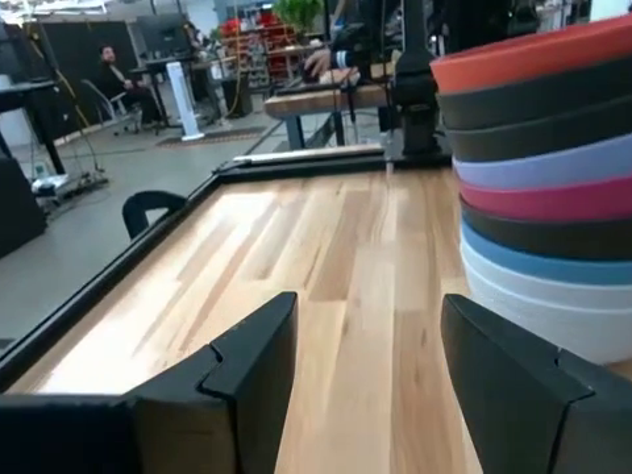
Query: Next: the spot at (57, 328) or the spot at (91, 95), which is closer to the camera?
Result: The spot at (57, 328) is closer to the camera.
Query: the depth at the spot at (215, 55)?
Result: I'd say 5.25 m.
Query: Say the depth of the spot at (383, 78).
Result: Roughly 1.72 m.
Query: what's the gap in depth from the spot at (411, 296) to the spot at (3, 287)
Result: It's 2.17 m deeper.
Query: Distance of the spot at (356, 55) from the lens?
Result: 1.70 m or so.
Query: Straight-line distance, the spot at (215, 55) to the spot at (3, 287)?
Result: Close to 3.72 m.
